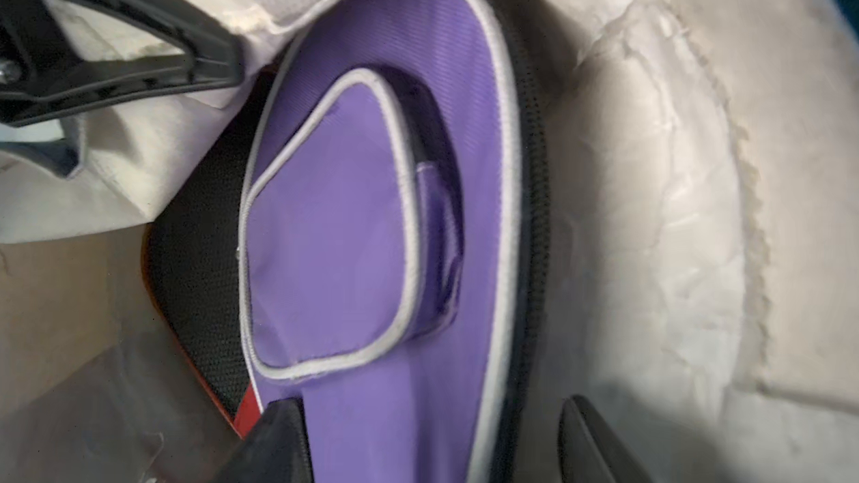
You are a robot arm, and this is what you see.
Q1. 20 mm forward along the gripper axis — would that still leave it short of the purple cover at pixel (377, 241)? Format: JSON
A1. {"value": true}

